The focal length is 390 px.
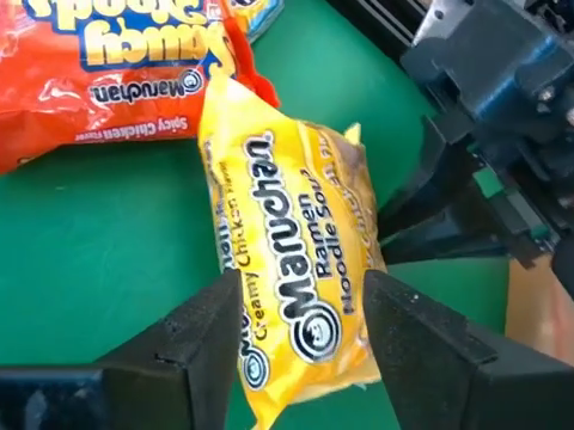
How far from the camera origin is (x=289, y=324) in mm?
135

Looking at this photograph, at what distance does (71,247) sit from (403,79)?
0.26 metres

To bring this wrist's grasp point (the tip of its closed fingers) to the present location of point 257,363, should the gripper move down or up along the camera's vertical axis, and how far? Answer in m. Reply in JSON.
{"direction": "down", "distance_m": 0.031}

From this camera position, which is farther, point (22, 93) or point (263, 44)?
point (263, 44)

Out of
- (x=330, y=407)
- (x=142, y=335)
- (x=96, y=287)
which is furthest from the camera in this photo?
(x=330, y=407)

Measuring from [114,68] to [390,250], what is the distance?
16.8cm

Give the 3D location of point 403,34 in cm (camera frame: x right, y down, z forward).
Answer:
(9.2, -14.3, 31.1)

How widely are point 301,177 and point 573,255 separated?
106mm

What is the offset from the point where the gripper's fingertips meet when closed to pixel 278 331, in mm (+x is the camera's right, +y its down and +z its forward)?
(-8, 20, 24)

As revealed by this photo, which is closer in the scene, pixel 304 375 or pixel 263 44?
pixel 304 375

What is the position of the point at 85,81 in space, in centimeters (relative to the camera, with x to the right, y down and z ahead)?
(-7.9, -5.2, 14.8)

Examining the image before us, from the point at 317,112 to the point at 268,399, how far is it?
0.18 metres

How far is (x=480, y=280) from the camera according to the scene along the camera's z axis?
0.27 metres

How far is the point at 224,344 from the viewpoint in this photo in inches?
3.17

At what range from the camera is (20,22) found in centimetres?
14.0

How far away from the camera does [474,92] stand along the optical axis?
0.517ft

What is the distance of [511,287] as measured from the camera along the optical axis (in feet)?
0.94

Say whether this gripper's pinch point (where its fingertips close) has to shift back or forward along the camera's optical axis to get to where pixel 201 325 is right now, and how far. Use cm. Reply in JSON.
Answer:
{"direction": "back", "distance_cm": 3.9}

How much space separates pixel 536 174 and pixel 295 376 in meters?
0.14

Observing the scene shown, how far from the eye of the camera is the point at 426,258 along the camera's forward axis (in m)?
0.22

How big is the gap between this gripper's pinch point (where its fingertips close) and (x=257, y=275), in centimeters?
3.4

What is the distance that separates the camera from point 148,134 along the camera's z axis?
165 millimetres

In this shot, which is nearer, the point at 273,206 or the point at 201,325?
the point at 201,325

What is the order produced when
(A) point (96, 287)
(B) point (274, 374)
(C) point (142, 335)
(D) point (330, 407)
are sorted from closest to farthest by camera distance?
(C) point (142, 335) < (B) point (274, 374) < (A) point (96, 287) < (D) point (330, 407)

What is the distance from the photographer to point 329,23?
28.9 centimetres

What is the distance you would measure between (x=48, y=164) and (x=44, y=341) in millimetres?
74

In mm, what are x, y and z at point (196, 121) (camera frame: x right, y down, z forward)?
(-42, -43, 176)
